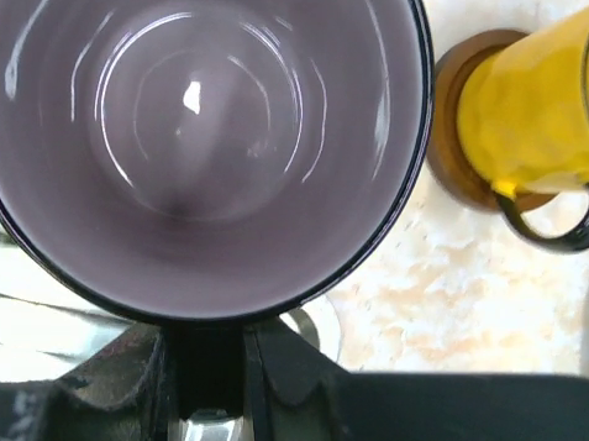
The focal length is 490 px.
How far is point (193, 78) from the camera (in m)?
0.124
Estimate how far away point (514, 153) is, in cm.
24.0
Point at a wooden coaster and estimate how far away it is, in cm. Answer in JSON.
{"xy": [455, 173], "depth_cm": 27.8}
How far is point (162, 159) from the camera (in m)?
0.127
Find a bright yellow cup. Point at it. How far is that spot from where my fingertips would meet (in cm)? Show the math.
Where the fingertips would meet: at (216, 289), depth ≈ 14.9 cm
Bright yellow cup: at (540, 115), depth ≈ 21.8 cm
Forward = object depth − fingertip depth = 21.8 − 14.9 = 6.9 cm
Right of the fingertips ≈ 14.5 cm
Down from the fingertips ≈ -6.9 cm
Straight-line distance = √(forward² + right² + down²) = √(6.9² + 14.5² + (-6.9)²) = 17.5 cm
